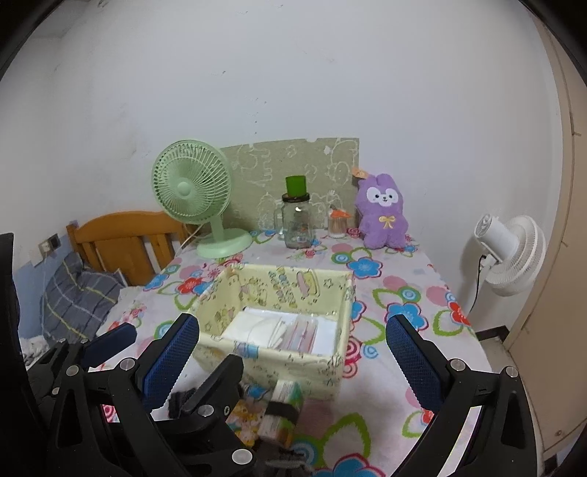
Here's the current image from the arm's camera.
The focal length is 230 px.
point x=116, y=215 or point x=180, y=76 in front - Point x=180, y=76
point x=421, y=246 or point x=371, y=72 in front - Point x=371, y=72
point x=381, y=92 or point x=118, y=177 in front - Point x=381, y=92
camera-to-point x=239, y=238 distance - 25.3 inches
